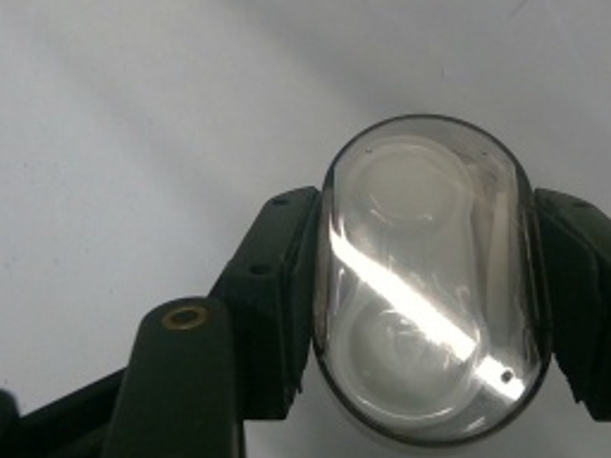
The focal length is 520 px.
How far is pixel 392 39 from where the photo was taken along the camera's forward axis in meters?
0.15

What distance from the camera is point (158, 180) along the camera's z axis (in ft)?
0.49

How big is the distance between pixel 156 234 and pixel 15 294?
0.124 ft

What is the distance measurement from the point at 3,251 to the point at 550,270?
138mm

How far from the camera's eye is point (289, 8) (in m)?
0.16

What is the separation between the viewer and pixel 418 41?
0.15 meters

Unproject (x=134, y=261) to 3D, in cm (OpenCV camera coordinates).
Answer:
(-4.4, 0.8, 14.4)

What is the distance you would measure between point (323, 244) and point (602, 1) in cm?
12.9

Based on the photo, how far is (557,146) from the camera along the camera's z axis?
13.6 centimetres

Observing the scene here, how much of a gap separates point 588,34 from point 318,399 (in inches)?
5.13

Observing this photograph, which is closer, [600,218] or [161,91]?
[600,218]

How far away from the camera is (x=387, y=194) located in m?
0.08

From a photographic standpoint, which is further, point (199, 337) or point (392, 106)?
point (392, 106)

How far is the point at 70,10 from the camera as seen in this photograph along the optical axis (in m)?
0.17

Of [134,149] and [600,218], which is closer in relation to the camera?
[600,218]

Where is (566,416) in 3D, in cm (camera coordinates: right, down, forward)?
(6.2, 4.5, 11.6)

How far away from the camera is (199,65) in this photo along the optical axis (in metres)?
0.16

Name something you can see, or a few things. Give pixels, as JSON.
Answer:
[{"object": "small clear oval plastic case", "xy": [428, 277]}]
